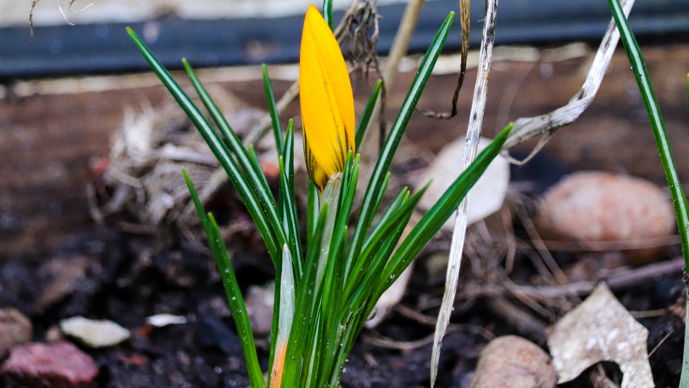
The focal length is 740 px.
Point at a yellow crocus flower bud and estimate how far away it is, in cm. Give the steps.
Pixel: (325, 101)
Edge pixels: (313, 5), (322, 189)
Size in pixels = sqrt((322 - 313)^2 + (189 - 5)^2) = 184 px
True size ≈ 3.4 cm
Distance from the camera = focal length * true size / size in pixels = 740 * 3.4 / 184 = 13.7 cm
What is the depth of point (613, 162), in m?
0.273
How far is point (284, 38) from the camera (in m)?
0.279
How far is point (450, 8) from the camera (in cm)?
27.8
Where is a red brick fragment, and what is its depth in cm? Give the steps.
Pixel: (51, 365)
Edge pixels: (6, 360), (98, 369)
Size in pixels = sqrt((98 - 6)^2 + (369 - 360)^2) = 92 px
True size ≈ 2.3 cm
Distance from the camera = focal length * true size / size in pixels = 740 * 2.3 / 92 = 18.5 cm
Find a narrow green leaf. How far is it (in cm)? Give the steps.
Pixel: (396, 140)
Edge pixels: (347, 264), (451, 12)
Size in pixels = sqrt((451 - 347)^2 + (264 - 12)^2) = 273 px
True size ≈ 5.4 cm
Distance from the camera = focal length * true size / size in pixels = 740 * 5.4 / 273 = 14.6 cm
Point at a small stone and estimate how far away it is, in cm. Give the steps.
Pixel: (607, 211)
Edge pixels: (541, 205), (675, 219)
Size in pixels = sqrt((675 - 541)^2 + (219 - 205)^2) = 135 px
True size ≈ 4.2 cm
Distance from the camera = focal length * true size / size in pixels = 740 * 4.2 / 135 = 23.0 cm
